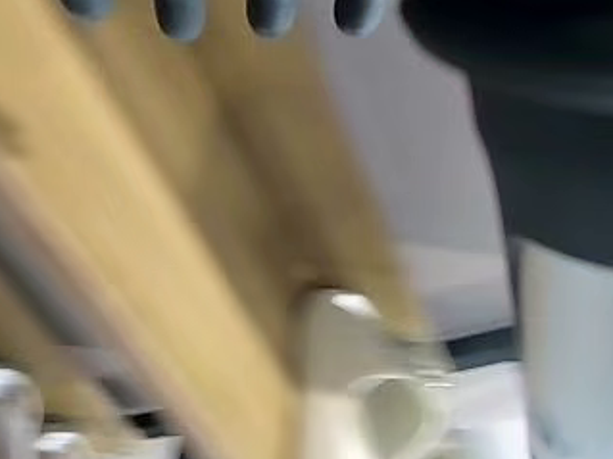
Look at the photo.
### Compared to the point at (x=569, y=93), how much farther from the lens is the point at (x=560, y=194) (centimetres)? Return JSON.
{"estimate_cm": 2}

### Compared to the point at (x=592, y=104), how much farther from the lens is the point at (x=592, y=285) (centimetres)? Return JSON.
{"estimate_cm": 3}

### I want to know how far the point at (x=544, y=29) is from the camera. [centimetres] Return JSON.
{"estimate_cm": 6}

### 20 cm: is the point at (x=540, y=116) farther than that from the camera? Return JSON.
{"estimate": false}

